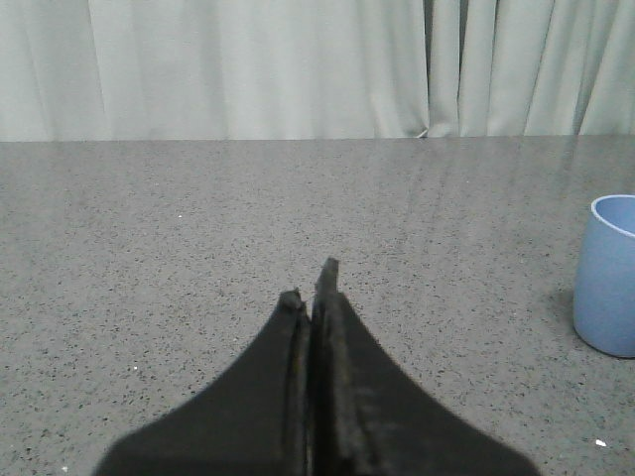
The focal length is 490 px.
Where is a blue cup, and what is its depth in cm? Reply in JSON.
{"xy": [605, 280], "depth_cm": 34.7}
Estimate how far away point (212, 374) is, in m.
0.342
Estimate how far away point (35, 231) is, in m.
0.518
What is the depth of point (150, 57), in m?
0.725
